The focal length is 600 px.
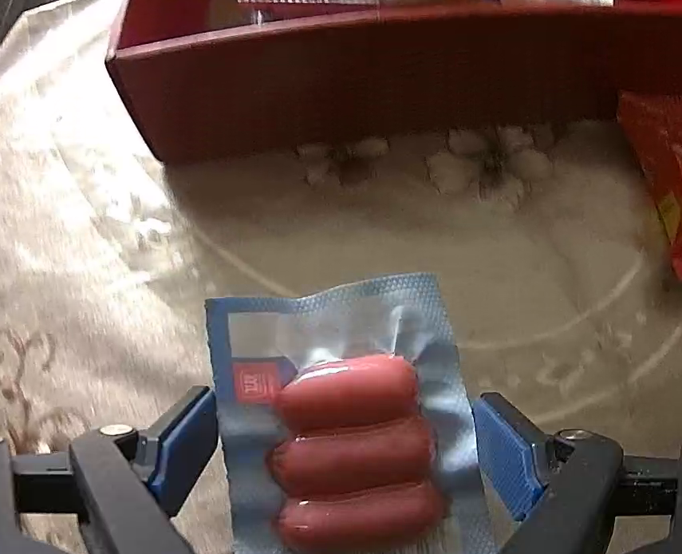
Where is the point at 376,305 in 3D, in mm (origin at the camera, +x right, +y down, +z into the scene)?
(9, 7, 152)

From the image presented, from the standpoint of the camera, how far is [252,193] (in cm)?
24.5

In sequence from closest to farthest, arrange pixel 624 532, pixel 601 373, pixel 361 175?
pixel 624 532, pixel 601 373, pixel 361 175

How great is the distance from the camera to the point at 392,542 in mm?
126

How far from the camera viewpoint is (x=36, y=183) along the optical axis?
10.19 inches

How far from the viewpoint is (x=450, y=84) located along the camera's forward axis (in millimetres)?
224

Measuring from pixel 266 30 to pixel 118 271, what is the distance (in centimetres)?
11.3

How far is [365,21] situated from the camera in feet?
0.64

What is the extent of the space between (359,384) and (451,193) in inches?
4.83

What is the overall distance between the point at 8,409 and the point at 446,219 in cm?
19.3

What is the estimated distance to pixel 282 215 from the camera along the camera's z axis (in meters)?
0.24

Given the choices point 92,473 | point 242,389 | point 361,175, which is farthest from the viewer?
point 361,175

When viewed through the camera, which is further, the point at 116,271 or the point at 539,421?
the point at 116,271

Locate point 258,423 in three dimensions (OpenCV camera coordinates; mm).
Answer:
(-20, 35, 139)

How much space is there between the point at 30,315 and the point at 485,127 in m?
0.21

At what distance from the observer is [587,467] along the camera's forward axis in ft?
0.29

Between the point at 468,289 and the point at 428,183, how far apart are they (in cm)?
5.0

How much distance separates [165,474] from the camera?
0.10 m

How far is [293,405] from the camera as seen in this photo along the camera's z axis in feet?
0.45

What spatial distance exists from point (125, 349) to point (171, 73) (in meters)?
0.11

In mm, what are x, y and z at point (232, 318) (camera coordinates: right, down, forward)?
(-27, 10, 147)

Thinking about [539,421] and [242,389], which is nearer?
[242,389]

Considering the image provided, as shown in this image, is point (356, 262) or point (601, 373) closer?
point (601, 373)
